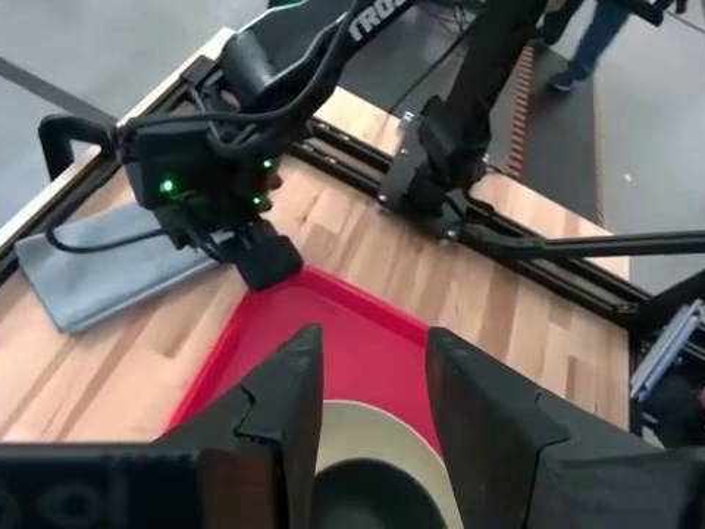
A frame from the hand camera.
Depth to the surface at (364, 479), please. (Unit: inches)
16.8
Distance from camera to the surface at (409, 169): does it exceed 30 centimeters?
Yes
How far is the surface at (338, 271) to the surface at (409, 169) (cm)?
17.2
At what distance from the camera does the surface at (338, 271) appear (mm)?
611
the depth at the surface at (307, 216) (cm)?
64.0
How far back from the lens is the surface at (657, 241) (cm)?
59.2
